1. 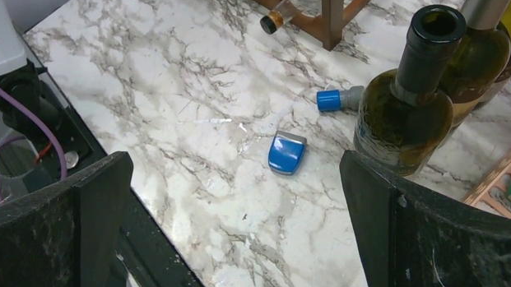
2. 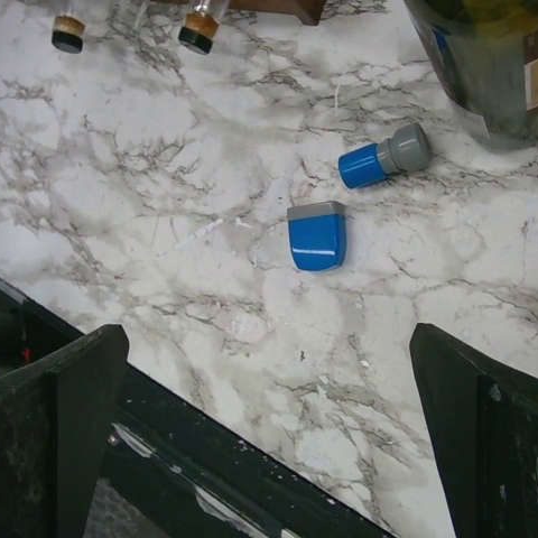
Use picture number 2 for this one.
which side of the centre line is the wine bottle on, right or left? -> right
